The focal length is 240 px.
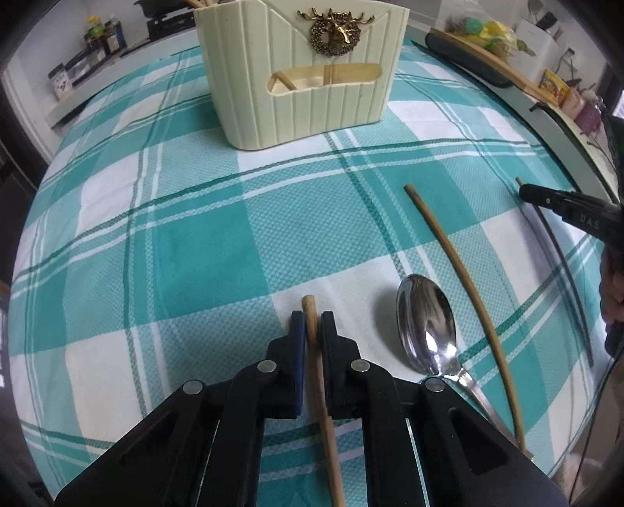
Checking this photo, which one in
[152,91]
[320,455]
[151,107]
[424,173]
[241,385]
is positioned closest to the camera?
[241,385]

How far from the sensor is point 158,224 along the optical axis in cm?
14.6

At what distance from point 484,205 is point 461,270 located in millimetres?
81

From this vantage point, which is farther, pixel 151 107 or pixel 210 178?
pixel 151 107

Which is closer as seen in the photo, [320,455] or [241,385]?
[241,385]

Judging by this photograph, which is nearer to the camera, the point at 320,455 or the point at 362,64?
the point at 320,455

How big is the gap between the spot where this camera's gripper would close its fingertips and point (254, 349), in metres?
0.034

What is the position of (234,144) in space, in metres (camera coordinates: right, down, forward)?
(-0.061, -0.093, 0.174)

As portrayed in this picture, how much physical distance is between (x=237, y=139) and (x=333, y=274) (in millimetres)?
129

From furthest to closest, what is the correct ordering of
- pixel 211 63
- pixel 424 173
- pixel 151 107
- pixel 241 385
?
pixel 151 107
pixel 424 173
pixel 211 63
pixel 241 385

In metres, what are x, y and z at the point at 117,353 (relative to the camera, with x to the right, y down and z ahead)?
(-0.121, 0.060, 0.106)

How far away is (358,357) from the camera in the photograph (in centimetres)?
8.8

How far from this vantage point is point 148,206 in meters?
0.153

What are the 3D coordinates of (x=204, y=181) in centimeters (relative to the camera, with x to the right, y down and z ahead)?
(-7.9, -5.7, 16.2)

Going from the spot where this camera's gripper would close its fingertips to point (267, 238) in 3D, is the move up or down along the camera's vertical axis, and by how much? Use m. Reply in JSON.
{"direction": "up", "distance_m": 0.046}

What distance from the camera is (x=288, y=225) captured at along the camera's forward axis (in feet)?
0.483

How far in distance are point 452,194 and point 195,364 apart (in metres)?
0.215

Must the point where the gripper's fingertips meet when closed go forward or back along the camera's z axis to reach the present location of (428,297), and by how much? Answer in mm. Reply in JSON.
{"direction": "back", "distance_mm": 29}

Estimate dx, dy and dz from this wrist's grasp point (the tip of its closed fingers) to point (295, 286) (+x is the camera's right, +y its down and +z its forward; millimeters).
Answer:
(-7, -19, 0)

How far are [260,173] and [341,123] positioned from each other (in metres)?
0.086

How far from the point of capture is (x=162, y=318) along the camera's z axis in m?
0.119

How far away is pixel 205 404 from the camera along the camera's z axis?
6.2 cm

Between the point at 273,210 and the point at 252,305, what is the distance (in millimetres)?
62

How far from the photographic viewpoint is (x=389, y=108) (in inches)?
8.53

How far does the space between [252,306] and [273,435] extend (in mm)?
71

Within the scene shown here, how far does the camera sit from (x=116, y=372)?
101 mm

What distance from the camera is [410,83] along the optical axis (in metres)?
0.257
